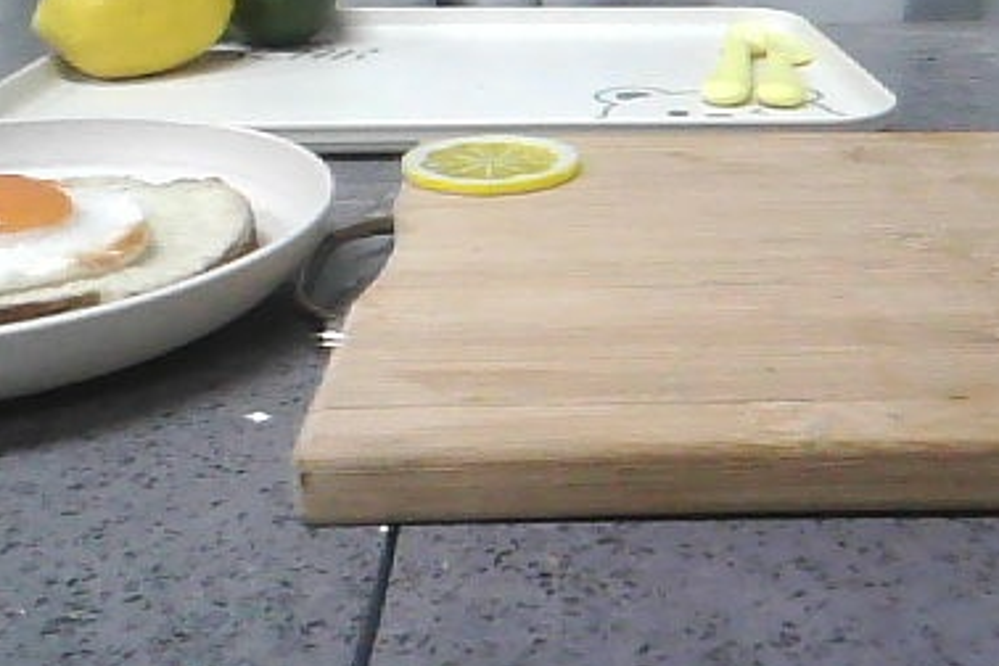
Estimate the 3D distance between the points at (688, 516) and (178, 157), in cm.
26.0
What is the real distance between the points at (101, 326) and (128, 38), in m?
0.354
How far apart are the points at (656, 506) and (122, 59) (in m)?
0.447
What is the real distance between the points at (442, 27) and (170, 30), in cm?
16.9
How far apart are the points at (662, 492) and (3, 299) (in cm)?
17.7
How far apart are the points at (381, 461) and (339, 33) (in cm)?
52.7
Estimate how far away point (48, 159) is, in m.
0.442
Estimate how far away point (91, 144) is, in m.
0.442
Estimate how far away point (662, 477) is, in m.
0.257
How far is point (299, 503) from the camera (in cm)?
25.5
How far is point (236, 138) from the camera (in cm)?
42.4
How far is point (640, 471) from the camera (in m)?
0.257
